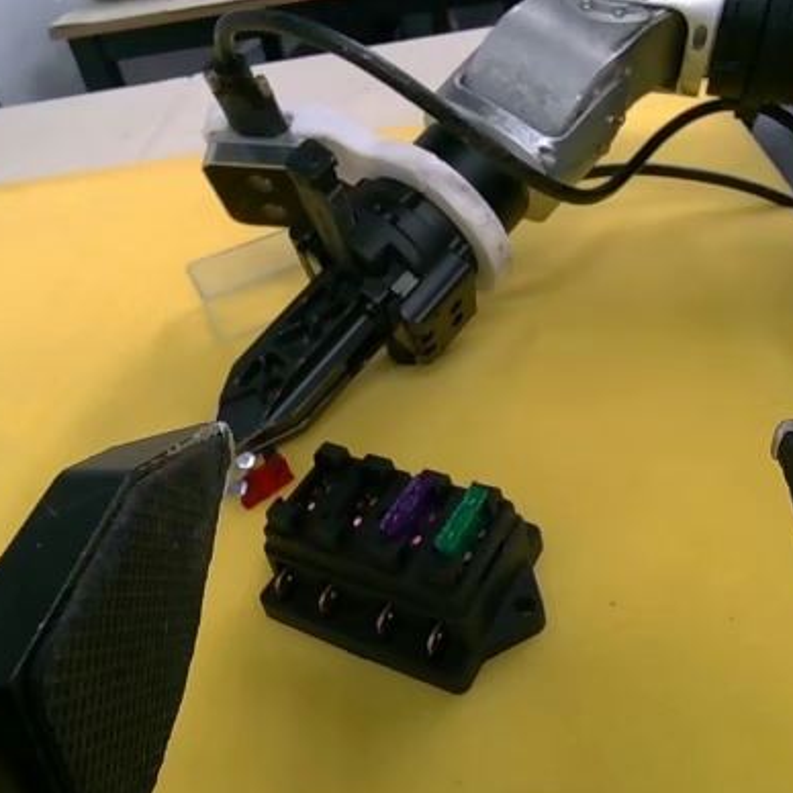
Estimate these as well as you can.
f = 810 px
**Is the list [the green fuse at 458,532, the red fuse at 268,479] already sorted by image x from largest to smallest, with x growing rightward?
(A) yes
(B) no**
A

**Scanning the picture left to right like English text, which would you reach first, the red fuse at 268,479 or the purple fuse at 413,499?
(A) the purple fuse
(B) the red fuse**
B

